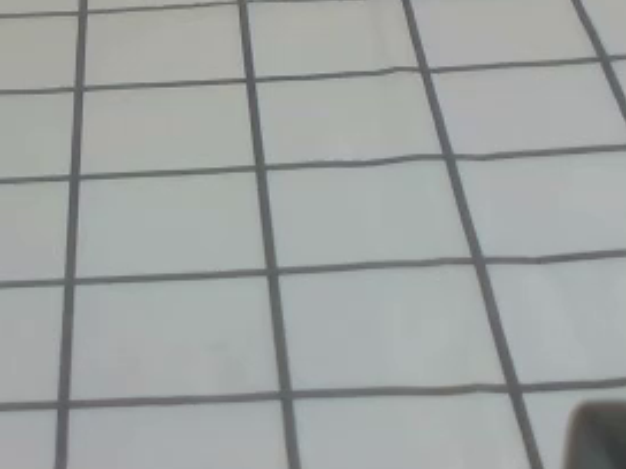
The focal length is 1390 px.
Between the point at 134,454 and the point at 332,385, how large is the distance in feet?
0.152

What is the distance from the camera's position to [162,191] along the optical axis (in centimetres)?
34.9

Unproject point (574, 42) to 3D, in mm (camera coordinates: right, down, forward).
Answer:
(72, -54, 407)

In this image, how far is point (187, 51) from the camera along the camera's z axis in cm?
39.7

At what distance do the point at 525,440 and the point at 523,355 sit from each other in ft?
0.080

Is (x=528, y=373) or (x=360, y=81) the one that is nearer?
(x=528, y=373)

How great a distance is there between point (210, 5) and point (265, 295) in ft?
0.413

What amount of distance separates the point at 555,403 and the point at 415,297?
0.134 ft

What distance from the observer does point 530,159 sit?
36.5 centimetres

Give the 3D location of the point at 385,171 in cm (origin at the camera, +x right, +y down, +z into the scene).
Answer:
(1.8, -1.6, 36.0)

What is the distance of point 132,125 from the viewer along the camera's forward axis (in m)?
0.369

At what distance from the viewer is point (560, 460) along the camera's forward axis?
11.45 inches

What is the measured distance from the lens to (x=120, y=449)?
28.5 cm

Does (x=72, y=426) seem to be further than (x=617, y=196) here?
No

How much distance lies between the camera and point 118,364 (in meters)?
0.303

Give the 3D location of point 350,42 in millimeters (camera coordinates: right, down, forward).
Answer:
(11, -55, 403)

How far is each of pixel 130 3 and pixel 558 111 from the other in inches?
5.07

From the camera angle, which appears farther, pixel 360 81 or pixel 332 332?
pixel 360 81

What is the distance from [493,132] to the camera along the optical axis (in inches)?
14.69

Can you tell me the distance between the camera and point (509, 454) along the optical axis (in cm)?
29.2

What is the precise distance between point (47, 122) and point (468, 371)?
0.135 meters
